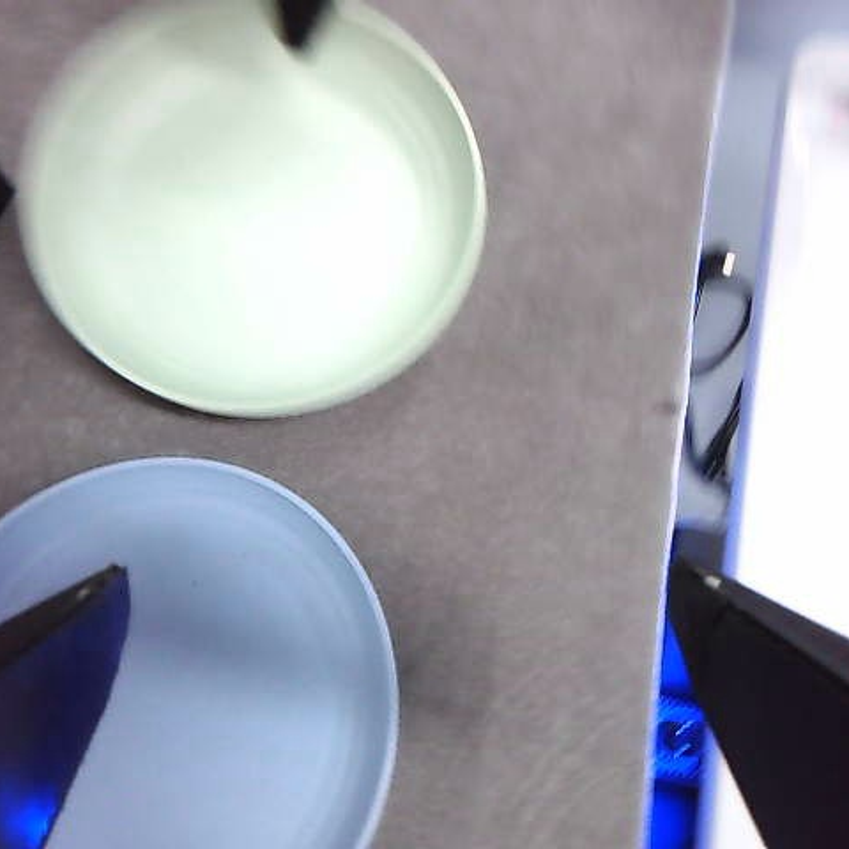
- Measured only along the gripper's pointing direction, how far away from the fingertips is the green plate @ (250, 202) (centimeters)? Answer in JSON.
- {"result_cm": 32.4}
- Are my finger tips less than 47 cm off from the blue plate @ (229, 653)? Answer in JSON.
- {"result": true}
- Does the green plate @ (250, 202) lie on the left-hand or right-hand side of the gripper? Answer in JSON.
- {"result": "left"}
